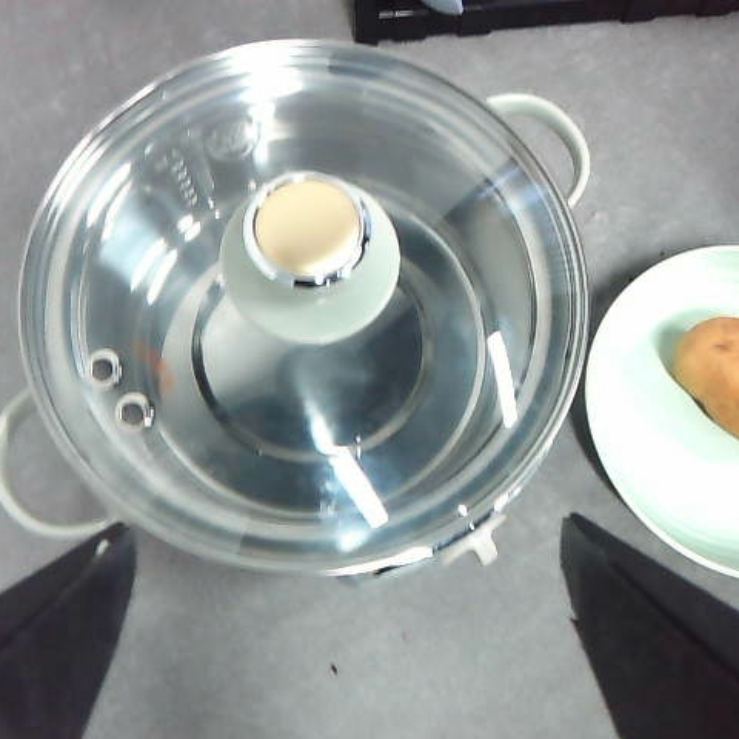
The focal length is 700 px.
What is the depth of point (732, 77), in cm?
50.3
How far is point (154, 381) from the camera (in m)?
0.370
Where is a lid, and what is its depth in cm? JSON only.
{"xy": [299, 442], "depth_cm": 39.6}
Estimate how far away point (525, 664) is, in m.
0.402
